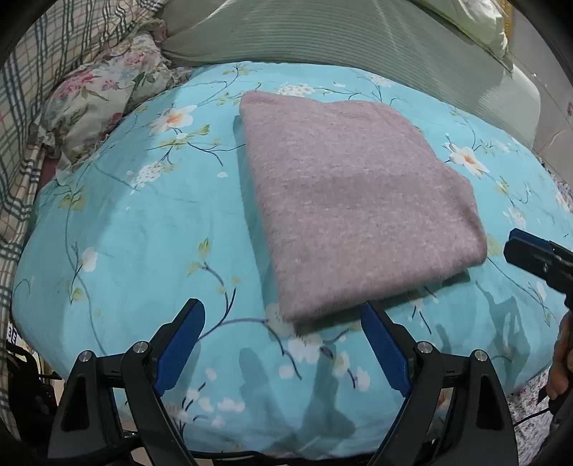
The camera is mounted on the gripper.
For the surface at (331, 369) and the surface at (264, 202), whose distance to the camera is larger?
Options: the surface at (331, 369) | the surface at (264, 202)
=> the surface at (264, 202)
For the surface at (259, 386) and the fuzzy mauve garment at (351, 193), whose distance to the camera is larger?
Options: the surface at (259, 386) | the fuzzy mauve garment at (351, 193)
=> the fuzzy mauve garment at (351, 193)
For the blue floral bedsheet at (136, 229) and the surface at (315, 338), whose distance to the camera is larger?
Options: the blue floral bedsheet at (136, 229) | the surface at (315, 338)
=> the blue floral bedsheet at (136, 229)
